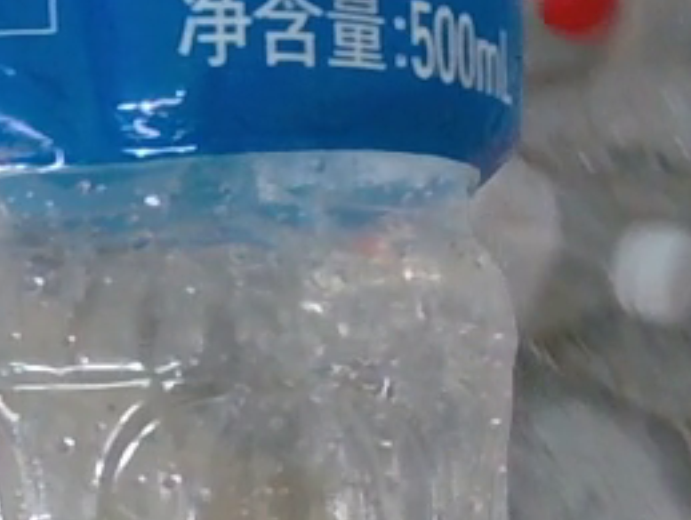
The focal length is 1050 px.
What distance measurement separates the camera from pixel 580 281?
0.410m

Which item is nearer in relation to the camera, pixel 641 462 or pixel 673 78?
pixel 641 462

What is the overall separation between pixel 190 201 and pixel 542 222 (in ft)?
1.100

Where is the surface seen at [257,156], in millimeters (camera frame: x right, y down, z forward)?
(-6, -7, 75)

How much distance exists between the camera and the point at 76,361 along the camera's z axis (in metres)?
0.077

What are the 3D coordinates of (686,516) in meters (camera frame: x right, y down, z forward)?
(0.114, 0.087, 0.361)

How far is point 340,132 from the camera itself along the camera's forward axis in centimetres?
7.5

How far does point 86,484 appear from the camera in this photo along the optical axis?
77 mm

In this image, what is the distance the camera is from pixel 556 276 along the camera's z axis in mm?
418

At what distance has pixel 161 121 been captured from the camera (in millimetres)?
73

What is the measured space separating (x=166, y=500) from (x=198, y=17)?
3.5 centimetres

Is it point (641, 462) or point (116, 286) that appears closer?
point (116, 286)

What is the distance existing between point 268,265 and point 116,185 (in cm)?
1.3

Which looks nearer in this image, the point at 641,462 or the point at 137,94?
the point at 137,94

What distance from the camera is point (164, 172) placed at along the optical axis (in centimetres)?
7.4

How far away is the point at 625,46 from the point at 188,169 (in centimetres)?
37.4

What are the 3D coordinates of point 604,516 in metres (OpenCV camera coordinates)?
(0.090, 0.091, 0.375)

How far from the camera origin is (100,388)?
77 millimetres

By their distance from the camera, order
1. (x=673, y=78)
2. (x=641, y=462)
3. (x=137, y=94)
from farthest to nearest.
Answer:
(x=673, y=78), (x=641, y=462), (x=137, y=94)

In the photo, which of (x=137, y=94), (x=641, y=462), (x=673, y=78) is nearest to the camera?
(x=137, y=94)

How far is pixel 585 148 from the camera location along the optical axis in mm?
409

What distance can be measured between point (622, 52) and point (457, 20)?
355 millimetres

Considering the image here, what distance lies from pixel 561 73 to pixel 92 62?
44.3cm
